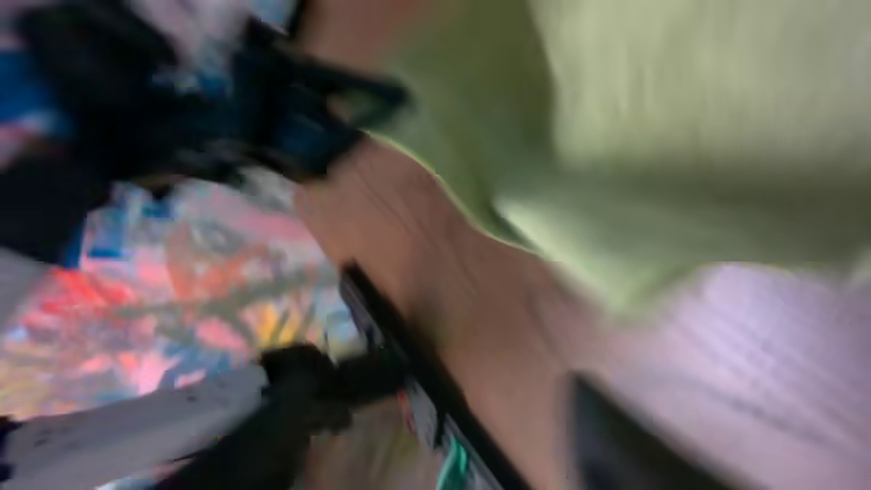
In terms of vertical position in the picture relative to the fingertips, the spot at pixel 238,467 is further down.
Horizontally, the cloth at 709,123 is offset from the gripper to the right.
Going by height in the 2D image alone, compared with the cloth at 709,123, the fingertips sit lower.
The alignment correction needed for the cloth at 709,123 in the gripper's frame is 12.7 cm right and 3.8 cm up.
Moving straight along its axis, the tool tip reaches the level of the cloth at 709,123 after 13.5 cm.
